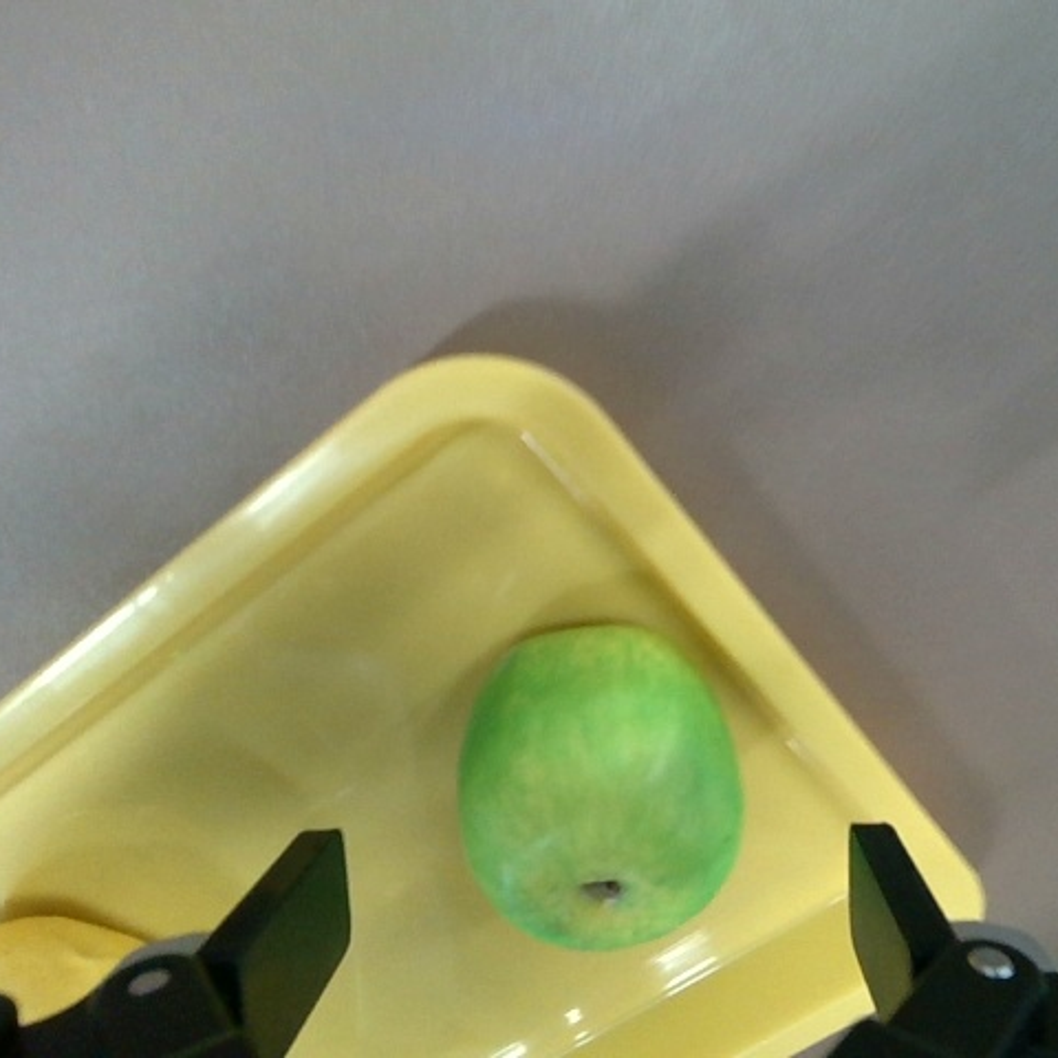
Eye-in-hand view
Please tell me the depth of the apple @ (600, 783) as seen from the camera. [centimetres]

About 19.9 centimetres from the camera.

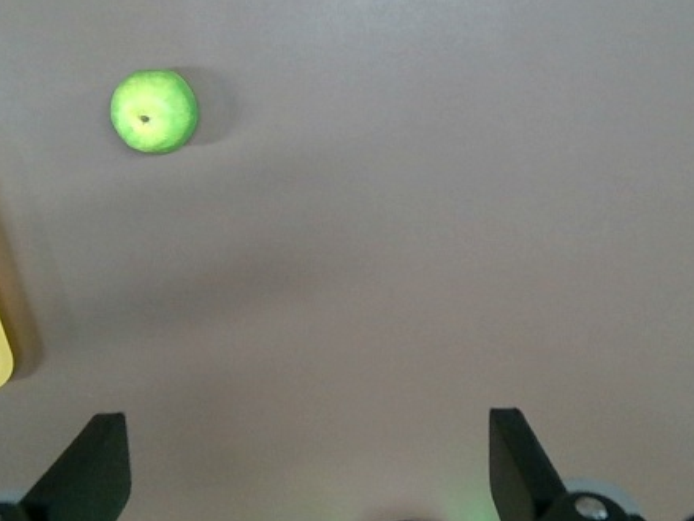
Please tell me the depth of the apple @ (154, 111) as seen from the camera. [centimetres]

About 54.8 centimetres from the camera.

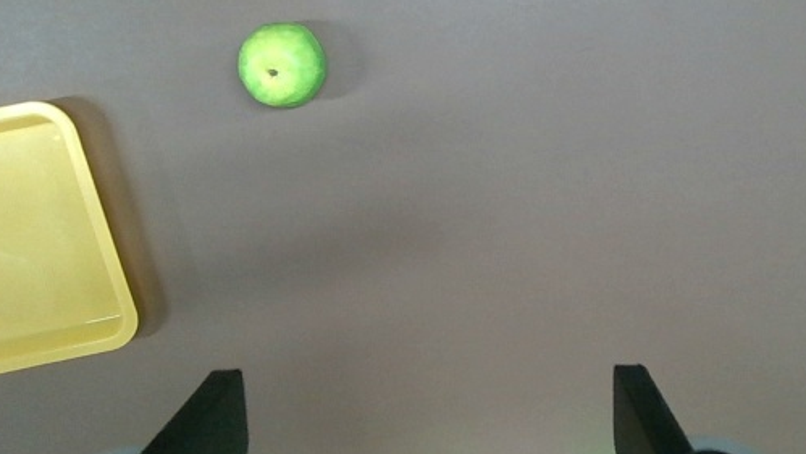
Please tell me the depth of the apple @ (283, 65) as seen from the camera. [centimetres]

About 55.5 centimetres from the camera.

